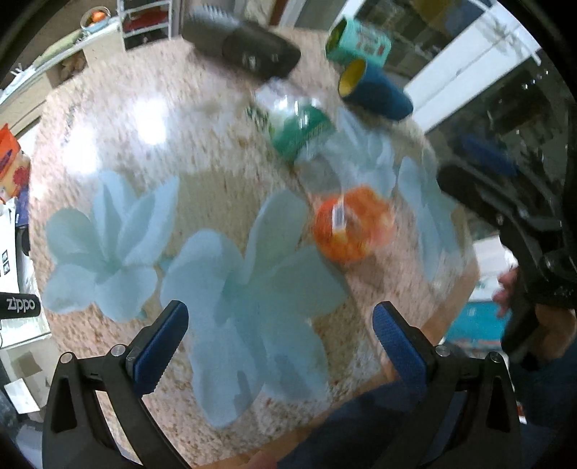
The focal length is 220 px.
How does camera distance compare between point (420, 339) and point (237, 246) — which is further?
point (237, 246)

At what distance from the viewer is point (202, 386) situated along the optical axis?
165mm

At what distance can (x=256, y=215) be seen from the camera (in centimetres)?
21.4

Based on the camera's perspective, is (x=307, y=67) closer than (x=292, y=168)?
No

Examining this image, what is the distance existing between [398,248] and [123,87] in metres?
0.446

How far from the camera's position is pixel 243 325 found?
0.190 meters

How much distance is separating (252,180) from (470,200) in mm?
193

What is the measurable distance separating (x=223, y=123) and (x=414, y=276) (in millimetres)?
313

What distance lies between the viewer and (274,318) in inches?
7.84

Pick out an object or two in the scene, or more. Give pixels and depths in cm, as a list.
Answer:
- orange cup (351, 225): 18.0 cm

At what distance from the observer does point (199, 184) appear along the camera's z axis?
0.668 feet

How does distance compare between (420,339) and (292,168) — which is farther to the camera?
(292,168)

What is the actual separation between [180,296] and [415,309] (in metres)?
0.284

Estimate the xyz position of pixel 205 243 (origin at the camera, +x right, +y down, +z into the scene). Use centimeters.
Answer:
(-7.2, 0.3, 19.5)

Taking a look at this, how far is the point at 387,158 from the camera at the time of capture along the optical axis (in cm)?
29.3

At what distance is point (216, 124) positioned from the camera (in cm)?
22.2

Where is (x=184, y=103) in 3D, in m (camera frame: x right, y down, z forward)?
(-0.122, -0.168, 0.216)

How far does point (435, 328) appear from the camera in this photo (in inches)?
10.24
